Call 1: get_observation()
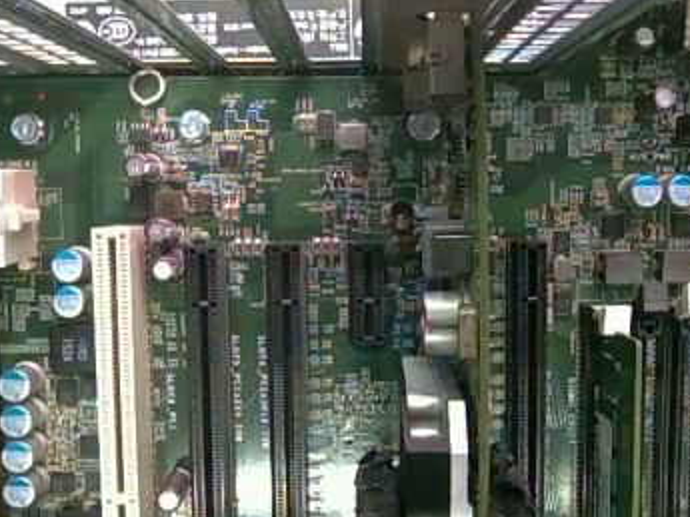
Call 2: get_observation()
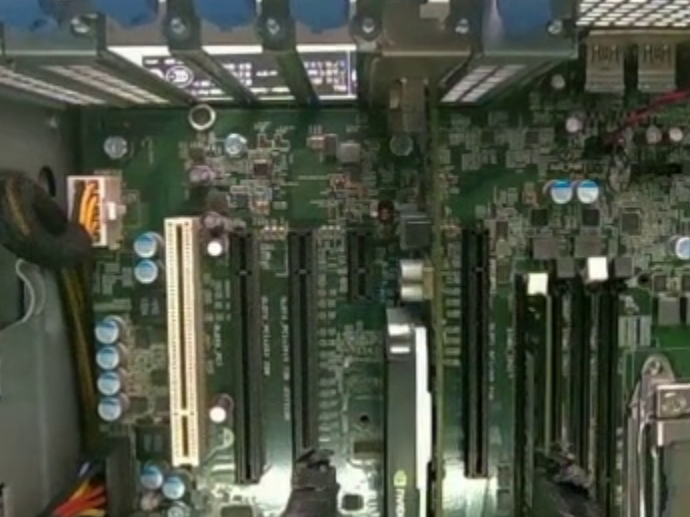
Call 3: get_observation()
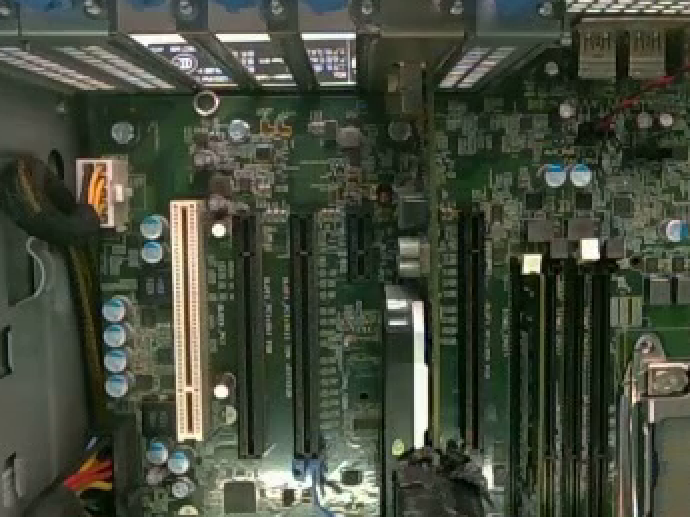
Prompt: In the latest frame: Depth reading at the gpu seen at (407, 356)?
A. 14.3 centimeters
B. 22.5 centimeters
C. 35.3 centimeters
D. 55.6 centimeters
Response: B. 22.5 centimeters

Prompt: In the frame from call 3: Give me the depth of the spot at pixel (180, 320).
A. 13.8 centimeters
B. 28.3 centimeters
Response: B. 28.3 centimeters

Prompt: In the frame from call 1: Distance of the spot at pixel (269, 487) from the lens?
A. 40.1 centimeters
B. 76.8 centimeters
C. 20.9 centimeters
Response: C. 20.9 centimeters

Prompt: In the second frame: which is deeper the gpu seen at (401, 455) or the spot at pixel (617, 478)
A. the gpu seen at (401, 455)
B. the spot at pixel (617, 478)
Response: B. the spot at pixel (617, 478)

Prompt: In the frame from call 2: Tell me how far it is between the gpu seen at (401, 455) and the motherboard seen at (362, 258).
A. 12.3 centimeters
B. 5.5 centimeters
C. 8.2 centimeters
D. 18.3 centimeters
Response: C. 8.2 centimeters

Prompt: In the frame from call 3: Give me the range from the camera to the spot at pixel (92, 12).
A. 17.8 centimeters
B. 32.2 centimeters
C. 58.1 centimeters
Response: A. 17.8 centimeters

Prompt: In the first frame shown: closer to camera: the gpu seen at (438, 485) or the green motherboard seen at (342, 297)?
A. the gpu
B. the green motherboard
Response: A. the gpu

